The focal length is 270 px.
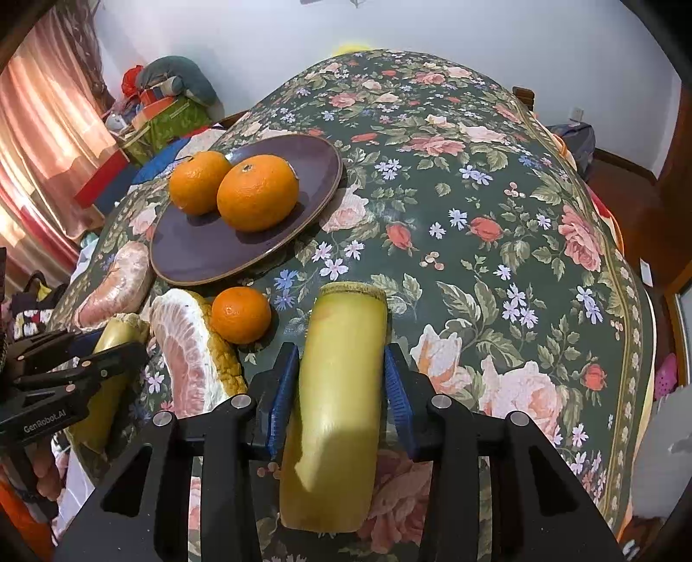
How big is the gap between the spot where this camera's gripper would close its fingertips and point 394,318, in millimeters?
35

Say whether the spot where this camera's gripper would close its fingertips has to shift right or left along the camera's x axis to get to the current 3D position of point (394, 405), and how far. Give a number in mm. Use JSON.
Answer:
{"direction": "right", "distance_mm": 19}

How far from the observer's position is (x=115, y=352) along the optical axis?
0.125 m

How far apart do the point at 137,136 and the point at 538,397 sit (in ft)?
6.094

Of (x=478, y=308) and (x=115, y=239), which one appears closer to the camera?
(x=478, y=308)

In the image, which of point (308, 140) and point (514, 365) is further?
point (308, 140)

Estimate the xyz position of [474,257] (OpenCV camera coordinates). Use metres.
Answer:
(0.085, -0.018, 0.151)

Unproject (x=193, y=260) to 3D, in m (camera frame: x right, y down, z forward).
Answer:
(-0.120, -0.022, 0.198)

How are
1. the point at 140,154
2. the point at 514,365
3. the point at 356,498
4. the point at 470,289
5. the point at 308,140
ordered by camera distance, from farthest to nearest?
the point at 140,154
the point at 308,140
the point at 470,289
the point at 514,365
the point at 356,498

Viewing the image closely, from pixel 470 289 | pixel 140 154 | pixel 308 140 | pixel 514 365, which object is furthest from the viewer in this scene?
pixel 140 154

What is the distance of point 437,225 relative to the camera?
0.545 feet

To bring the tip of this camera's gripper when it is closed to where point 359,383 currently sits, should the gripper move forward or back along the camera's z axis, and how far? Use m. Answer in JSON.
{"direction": "back", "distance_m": 0.031}

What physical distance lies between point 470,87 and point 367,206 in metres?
0.379

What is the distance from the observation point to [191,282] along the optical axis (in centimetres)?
16.8

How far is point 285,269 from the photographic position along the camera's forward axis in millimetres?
168

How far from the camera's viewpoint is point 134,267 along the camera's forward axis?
187 mm

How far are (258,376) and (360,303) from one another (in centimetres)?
5.4

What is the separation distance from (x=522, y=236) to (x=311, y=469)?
0.186m

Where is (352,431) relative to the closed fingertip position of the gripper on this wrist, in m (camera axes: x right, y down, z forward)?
(0.004, 0.016, -0.042)

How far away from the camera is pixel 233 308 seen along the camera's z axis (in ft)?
0.433

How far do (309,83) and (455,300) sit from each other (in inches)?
18.98

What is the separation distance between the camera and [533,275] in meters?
0.140

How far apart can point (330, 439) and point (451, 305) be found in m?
0.094

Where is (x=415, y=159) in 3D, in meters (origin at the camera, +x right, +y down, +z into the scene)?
(0.067, -0.110, 0.206)

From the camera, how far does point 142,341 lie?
0.157m

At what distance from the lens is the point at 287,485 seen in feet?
0.259

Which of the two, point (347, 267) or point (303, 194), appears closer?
point (347, 267)
